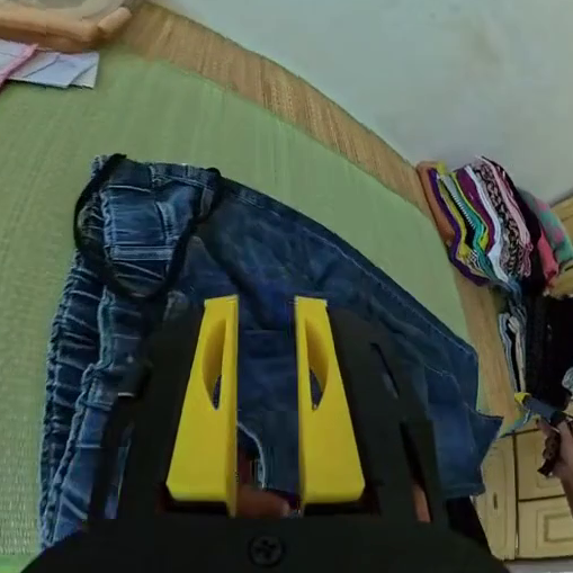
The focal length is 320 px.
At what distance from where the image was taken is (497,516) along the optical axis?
152.3 cm

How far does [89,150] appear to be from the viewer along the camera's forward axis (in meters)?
0.41

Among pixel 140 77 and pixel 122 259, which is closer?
pixel 122 259

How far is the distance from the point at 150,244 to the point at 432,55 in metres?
1.17

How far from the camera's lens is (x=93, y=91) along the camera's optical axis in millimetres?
446

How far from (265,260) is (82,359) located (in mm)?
312

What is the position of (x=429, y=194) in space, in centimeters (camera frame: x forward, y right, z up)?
(134.7, 65.3, 42.7)

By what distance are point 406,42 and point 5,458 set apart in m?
1.40

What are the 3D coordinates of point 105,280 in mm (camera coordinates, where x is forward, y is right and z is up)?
(333, -211, 10)

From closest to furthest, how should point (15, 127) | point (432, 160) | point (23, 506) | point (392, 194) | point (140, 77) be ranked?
point (23, 506) < point (15, 127) < point (140, 77) < point (392, 194) < point (432, 160)

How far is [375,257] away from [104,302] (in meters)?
0.67

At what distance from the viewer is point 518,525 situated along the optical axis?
137.9cm

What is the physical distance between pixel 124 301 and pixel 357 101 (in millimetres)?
1153

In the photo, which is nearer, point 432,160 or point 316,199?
point 316,199

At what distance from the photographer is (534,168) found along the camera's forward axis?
1426 millimetres

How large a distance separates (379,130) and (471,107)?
420 mm

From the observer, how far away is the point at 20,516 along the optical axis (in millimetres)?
194

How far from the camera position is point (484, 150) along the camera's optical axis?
132.9 centimetres

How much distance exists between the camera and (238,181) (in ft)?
1.94

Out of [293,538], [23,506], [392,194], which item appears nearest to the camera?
[293,538]

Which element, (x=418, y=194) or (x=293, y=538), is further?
(x=418, y=194)

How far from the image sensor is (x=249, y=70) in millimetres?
804

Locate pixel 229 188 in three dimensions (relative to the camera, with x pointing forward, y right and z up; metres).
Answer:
(0.532, -0.098, 0.171)
